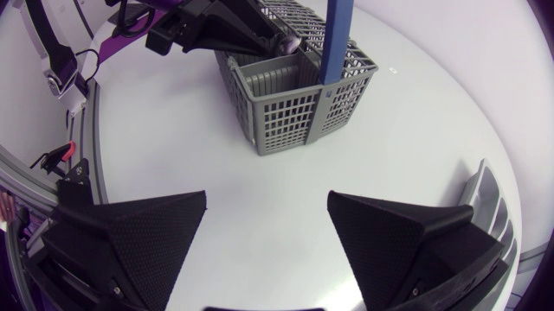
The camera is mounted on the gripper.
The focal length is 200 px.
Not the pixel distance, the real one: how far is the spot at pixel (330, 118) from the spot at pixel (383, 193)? about 13.1 cm
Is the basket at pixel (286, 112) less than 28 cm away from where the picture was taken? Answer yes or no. yes
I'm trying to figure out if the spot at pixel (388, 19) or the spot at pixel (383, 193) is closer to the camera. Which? the spot at pixel (383, 193)
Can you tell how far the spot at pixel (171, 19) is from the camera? about 12.4 cm
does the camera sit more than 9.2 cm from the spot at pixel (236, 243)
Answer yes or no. yes
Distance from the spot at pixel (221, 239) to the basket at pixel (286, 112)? about 16.5 cm
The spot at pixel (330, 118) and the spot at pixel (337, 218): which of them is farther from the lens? the spot at pixel (330, 118)
